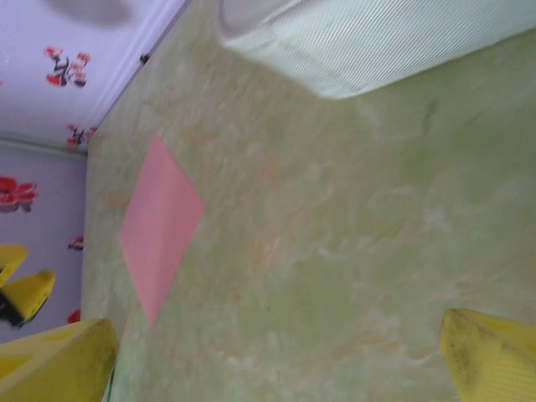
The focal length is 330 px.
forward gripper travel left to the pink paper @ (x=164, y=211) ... 12.5 inches
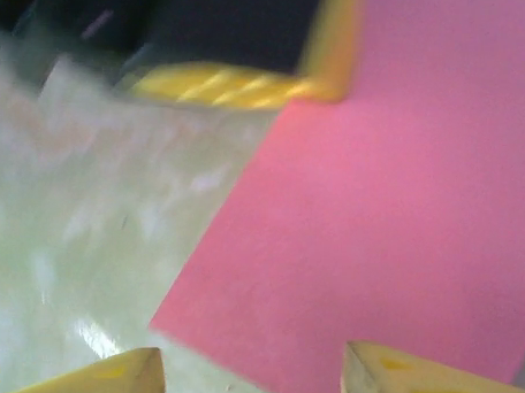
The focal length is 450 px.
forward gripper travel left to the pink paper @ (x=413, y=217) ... 2.5 inches
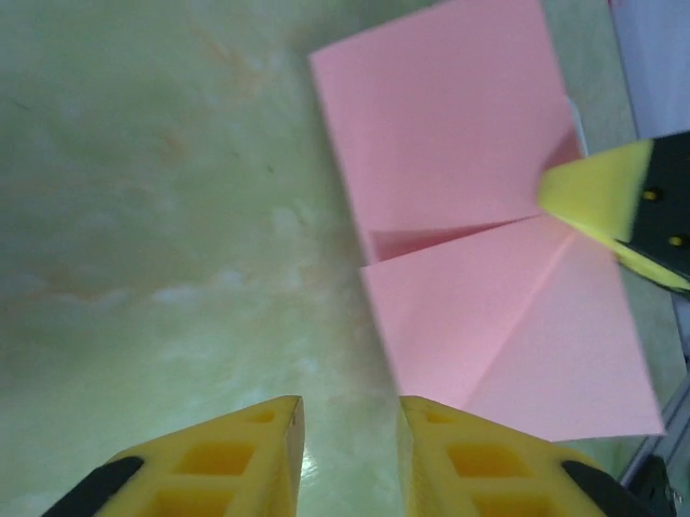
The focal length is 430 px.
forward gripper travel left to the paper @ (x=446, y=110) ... 4.7 inches
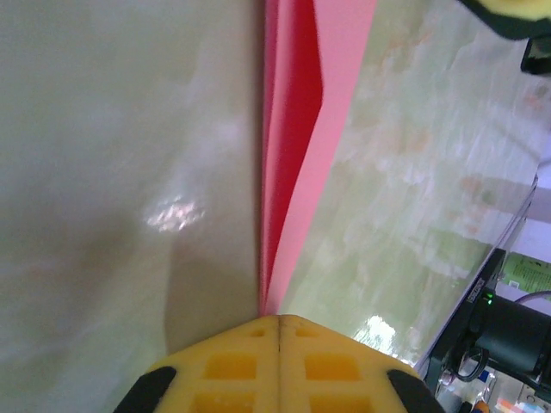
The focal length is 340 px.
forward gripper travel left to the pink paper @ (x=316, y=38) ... 0.4 inches
